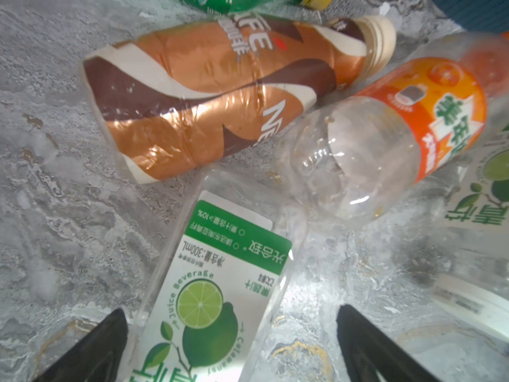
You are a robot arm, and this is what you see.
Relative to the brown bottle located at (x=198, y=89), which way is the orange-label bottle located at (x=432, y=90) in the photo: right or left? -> Right.
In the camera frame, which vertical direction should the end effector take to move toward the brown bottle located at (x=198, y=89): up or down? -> Up.
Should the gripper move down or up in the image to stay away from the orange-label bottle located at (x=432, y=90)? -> Down.
